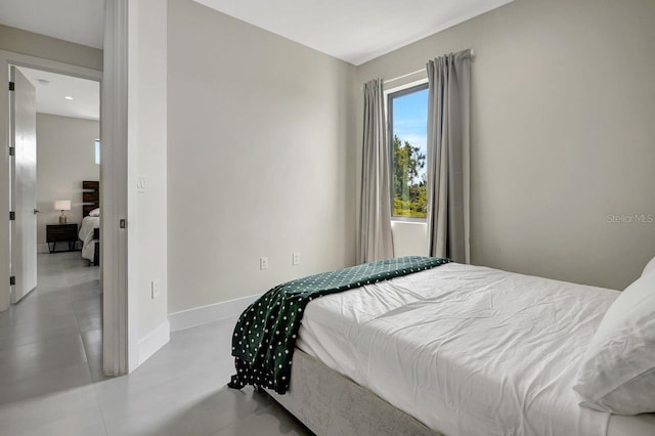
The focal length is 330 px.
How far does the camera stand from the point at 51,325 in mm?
2830

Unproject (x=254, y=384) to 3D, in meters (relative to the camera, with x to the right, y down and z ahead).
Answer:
(-0.39, 0.88, 1.75)

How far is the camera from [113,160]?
6.73 feet

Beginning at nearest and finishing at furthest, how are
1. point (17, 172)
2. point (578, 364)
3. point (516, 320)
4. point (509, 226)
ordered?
point (578, 364) → point (516, 320) → point (509, 226) → point (17, 172)

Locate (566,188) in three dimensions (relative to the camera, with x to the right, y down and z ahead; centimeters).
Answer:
(179, -22, 249)

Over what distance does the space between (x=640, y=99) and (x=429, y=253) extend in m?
1.84

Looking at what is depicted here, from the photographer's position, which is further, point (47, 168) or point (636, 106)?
point (47, 168)

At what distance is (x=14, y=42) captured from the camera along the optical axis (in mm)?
3197

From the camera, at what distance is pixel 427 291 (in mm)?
1780

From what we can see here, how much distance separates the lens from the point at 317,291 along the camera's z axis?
1644 mm

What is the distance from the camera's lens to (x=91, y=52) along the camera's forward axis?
141 inches

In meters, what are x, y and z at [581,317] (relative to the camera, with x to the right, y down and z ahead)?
(1.07, 0.42, 1.40)

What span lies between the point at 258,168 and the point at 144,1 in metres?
1.50

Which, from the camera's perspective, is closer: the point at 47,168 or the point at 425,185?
the point at 425,185

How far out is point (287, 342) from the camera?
1.54 m

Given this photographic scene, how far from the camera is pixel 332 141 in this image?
3910mm

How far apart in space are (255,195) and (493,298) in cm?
228

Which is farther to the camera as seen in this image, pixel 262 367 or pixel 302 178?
pixel 302 178

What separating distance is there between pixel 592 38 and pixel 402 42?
1.67 metres

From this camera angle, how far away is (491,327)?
1304mm

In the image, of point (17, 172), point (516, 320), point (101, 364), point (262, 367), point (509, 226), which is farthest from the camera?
point (17, 172)

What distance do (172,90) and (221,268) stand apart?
1555mm

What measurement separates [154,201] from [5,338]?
160 cm
